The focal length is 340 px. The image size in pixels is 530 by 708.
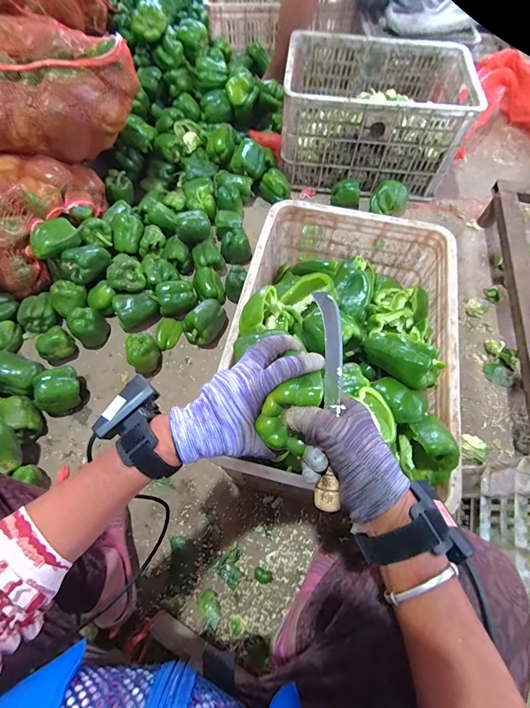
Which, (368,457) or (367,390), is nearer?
(368,457)

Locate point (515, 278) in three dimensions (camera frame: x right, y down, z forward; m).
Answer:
(0.617, -0.186, 0.828)

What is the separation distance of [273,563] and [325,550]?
0.344 ft

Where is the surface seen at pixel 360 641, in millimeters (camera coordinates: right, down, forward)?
(87, 261, 306)

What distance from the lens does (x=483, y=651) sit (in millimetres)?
228

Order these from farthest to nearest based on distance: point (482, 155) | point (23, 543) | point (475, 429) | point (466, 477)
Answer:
point (482, 155) → point (475, 429) → point (466, 477) → point (23, 543)

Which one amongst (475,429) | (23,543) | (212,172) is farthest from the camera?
(212,172)

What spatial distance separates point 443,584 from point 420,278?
631 millimetres

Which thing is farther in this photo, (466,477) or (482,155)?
(482,155)

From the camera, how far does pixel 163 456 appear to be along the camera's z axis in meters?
0.31

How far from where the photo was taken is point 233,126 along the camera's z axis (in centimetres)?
115.1

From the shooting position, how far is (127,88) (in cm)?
83.6

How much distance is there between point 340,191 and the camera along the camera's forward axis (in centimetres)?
105.1

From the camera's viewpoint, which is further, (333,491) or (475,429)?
(475,429)

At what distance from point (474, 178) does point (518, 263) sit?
54.0cm

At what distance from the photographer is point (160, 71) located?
3.593 ft

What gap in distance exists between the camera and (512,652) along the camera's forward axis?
0.26 m

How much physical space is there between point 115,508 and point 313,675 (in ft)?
0.79

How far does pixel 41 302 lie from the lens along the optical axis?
846 millimetres

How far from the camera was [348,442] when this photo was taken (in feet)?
0.91

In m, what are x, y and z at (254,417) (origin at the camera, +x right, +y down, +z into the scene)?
(-0.010, 0.060, 0.321)

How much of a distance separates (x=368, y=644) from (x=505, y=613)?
0.384ft

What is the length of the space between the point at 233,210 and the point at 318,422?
0.91 m
